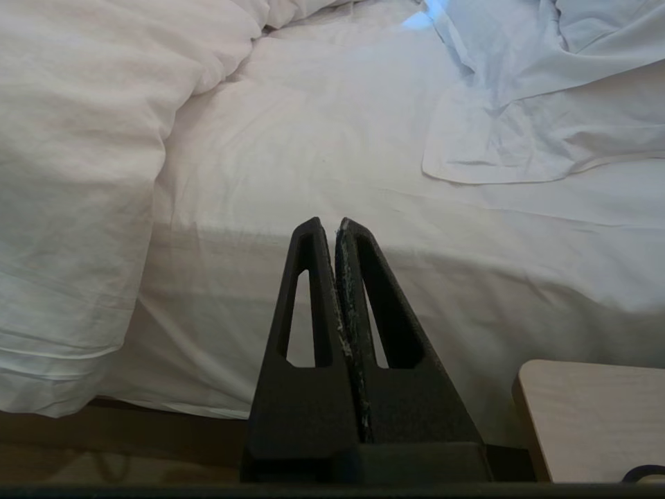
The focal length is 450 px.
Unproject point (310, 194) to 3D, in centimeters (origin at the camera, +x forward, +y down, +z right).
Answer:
(39.9, -4.9, -2.0)

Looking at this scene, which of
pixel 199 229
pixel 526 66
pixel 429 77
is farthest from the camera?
pixel 429 77

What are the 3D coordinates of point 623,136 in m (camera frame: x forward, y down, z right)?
(0.420, -0.104, 0.266)

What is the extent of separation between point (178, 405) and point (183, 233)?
0.226 m

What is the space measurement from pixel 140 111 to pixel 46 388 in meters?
0.257

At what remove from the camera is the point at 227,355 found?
0.430m

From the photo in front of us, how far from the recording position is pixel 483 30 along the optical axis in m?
0.628

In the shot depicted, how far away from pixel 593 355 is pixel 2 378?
0.510 meters

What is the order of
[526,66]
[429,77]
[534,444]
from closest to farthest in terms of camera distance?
1. [534,444]
2. [526,66]
3. [429,77]

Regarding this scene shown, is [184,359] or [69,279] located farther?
[184,359]

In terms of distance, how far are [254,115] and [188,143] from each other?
0.094 metres

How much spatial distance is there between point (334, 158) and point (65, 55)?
253 mm

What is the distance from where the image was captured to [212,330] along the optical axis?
0.416m

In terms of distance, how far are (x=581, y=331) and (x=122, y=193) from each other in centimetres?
38.9

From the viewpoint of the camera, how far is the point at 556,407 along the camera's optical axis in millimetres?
303

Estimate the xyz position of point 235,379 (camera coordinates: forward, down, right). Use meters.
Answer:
(0.447, 0.134, -0.100)

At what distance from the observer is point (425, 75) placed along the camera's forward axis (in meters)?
0.636

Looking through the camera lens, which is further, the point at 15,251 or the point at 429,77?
the point at 429,77

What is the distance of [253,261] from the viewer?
382mm

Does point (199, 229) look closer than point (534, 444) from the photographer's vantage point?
No

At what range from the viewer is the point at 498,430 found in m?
0.454

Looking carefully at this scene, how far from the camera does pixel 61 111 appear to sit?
1.065 ft

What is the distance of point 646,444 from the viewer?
283mm
